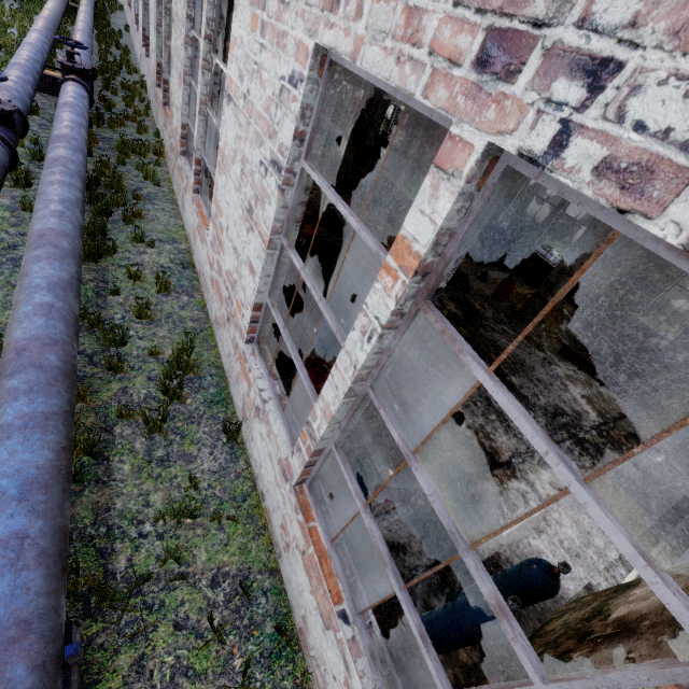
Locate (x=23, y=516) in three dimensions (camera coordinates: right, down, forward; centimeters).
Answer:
(-222, 119, 238)

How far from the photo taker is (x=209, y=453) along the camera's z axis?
4.46 meters

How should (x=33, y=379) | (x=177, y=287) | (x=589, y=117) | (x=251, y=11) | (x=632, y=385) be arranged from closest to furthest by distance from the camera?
(x=589, y=117), (x=33, y=379), (x=251, y=11), (x=177, y=287), (x=632, y=385)

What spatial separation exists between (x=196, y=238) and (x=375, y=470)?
18.2 ft

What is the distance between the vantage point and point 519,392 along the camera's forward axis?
25.7ft

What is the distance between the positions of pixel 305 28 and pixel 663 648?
5.15 meters

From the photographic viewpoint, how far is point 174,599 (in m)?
3.33

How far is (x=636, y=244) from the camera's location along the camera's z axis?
1056 cm

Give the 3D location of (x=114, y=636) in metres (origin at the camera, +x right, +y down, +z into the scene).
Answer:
(-2.01, 2.56, 3.02)

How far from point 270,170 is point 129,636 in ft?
14.4

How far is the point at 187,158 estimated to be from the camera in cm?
802

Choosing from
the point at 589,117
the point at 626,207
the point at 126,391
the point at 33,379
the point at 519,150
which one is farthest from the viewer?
the point at 126,391

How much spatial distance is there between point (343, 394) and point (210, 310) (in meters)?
4.50

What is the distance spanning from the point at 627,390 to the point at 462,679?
9.30 m

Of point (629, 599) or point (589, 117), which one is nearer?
point (589, 117)

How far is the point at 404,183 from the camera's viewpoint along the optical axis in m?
18.3

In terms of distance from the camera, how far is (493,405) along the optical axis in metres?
7.15

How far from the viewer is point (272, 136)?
10.9ft

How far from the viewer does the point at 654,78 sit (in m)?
0.97

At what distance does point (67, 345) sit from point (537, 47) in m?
4.36

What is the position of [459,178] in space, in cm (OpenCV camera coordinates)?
(51, -74, 154)

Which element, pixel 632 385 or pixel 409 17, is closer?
pixel 409 17

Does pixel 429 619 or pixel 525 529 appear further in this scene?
pixel 525 529
